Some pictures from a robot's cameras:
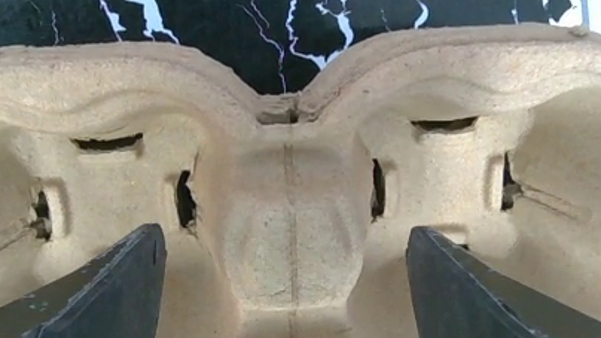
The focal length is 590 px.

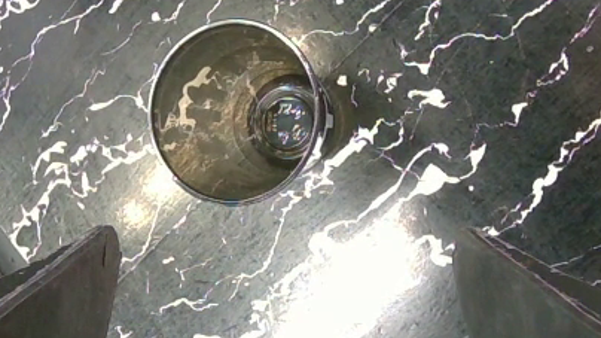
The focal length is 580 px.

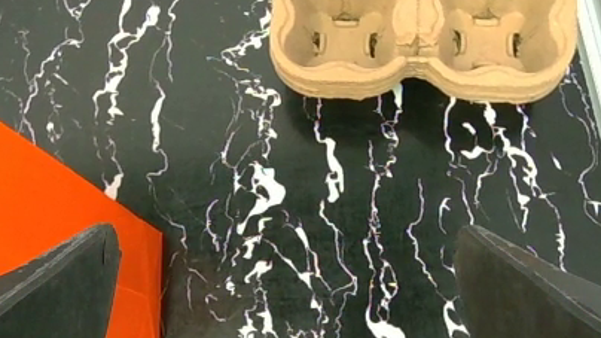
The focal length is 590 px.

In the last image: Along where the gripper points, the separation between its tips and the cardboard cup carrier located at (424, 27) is 10.1 inches.
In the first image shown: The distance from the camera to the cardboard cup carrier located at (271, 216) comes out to 5.9 inches.
